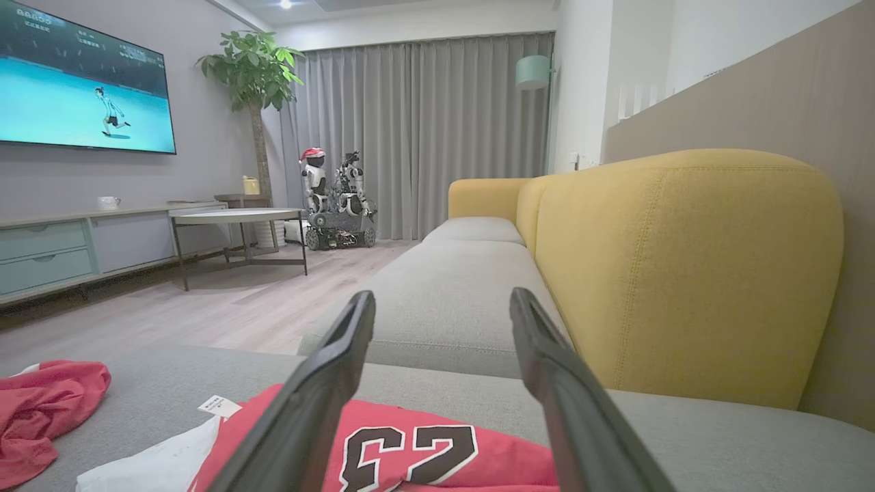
### If the lens is focused on the yellow sofa backrest at (x=688, y=251), should I tell the photographer to turn the focus nearer or farther to sharpen the pale teal shade at (x=533, y=65)?
farther

### Once the photo is flipped left to right, which side of the frame holds the yellow sofa backrest at (x=688, y=251), right or left?
left

### With x growing to the right, is centre_x minus the yellow sofa backrest at (x=688, y=251)'s x greater than zero?
no

### When rendering a z-buffer whose values increase with distance from the camera, which has the smaller value, the yellow sofa backrest at (x=688, y=251) or the pale teal shade at (x=533, y=65)?
the yellow sofa backrest

### If the items were listed from top to bottom as they appear in the image, would the pale teal shade at (x=533, y=65) come after the jersey at (x=402, y=449)?
no

